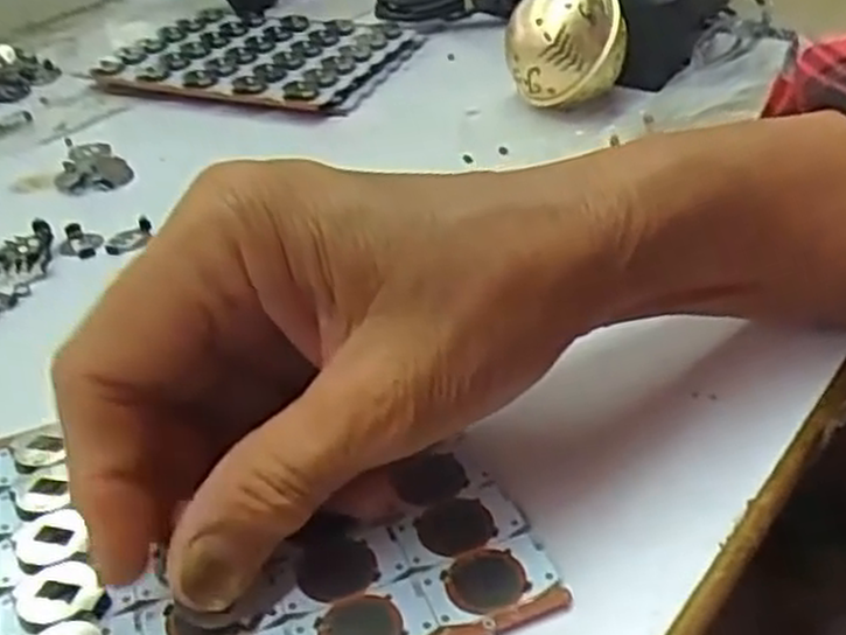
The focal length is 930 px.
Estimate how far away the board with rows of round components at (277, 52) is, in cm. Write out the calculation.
Endpoints: (91, 76), (422, 37)
Actual size ≈ 17.9 cm
Size in pixels = √((422 − 91)² + (76 − 37)²) = 333 px
Depth = focal length × actual size ÷ size in pixels = 930 × 17.9 ÷ 333 = 50.0 cm
